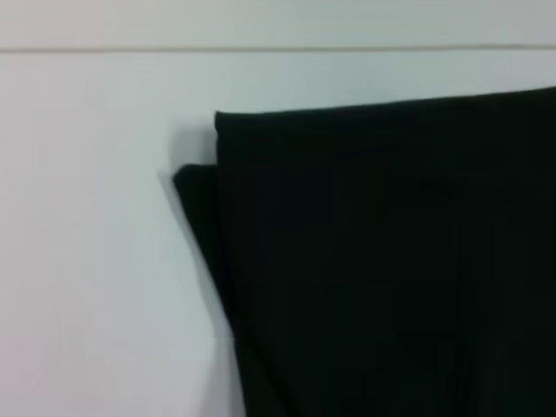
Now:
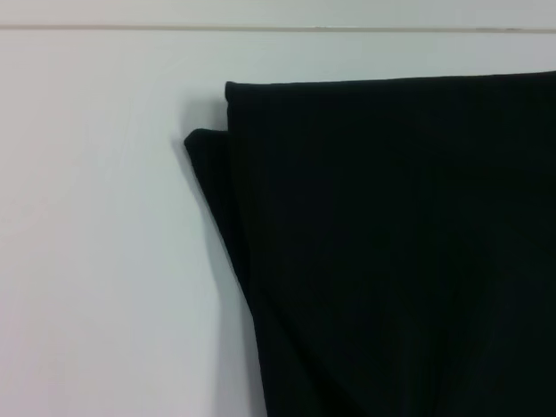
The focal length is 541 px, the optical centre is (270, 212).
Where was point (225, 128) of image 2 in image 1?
[215, 162]
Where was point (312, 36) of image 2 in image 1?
[306, 56]
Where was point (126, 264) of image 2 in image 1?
[109, 308]
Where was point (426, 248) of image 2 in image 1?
[423, 280]
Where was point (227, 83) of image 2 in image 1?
[216, 113]
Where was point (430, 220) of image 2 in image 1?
[428, 250]
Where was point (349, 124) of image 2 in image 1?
[344, 150]
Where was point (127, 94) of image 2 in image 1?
[114, 126]
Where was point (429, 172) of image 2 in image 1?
[427, 198]
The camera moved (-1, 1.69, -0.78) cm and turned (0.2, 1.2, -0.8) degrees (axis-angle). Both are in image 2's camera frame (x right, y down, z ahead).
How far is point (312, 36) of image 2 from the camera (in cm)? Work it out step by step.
Match in image 1: (306, 56)
Lens distortion: small
With the camera's turn undone = (306, 56) rotated by (-0.2, -1.2, 0.8) degrees = (297, 59)
Shift in y = 59 - 36 = 23 px
Pixels from centre = 59 - 212 = -153 px
Depth = (focal length · move down - pixels from centre · move ahead) / shift = (541 · 1.69 - (-153) · (-0.78)) / 23 = (914.29 - 119.34) / 23 = 794.95 / 23 = 34.6 cm
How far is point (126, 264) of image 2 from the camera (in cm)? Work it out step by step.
Match in image 1: (109, 308)
Lens distortion: small
With the camera's turn undone = (109, 308) rotated by (-0.2, -1.2, 0.8) degrees = (95, 308)
Shift in y = 308 - 264 = 44 px
Pixels from centre = 308 - 212 = 96 px
Depth = (focal length · move down - pixels from centre · move ahead) / shift = (541 · 1.69 - 96 · (-0.78)) / 44 = (914.29 - (-74.88)) / 44 = 989.17 / 44 = 22.5 cm
